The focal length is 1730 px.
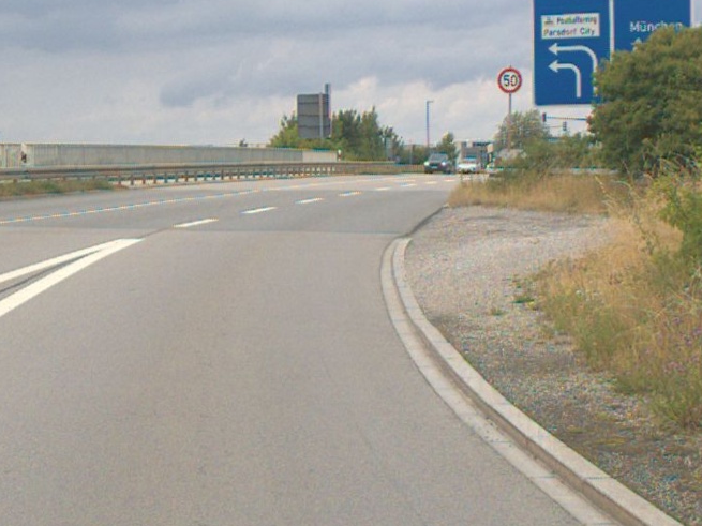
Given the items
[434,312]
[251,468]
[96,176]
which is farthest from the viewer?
[96,176]

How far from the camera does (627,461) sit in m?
8.88

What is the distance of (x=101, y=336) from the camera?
1473 centimetres

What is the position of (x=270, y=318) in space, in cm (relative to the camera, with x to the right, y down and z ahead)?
(-76, 50, 1641)

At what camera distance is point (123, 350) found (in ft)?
45.3

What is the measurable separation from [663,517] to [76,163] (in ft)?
172

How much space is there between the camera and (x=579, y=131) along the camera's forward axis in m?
38.5

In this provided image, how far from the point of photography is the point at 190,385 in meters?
11.8

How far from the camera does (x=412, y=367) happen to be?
1302 cm

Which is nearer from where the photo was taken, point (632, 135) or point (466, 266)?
point (466, 266)

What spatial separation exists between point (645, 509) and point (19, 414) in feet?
14.1

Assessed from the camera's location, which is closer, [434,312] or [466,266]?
[434,312]

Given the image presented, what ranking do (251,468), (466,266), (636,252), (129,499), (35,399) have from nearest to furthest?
(129,499) → (251,468) → (35,399) → (636,252) → (466,266)

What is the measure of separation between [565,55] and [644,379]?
31.0m

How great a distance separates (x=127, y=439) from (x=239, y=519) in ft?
6.64

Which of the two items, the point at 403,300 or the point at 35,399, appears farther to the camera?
the point at 403,300

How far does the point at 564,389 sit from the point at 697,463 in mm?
2559

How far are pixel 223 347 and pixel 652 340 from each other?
3.71 metres

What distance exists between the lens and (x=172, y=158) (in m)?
70.6

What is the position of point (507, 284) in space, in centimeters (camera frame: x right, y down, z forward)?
(165, 21, 1883)

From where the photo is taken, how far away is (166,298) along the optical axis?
18278 mm

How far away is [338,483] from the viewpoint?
27.9ft

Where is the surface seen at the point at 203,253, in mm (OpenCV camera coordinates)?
(-2112, -126, 24738)
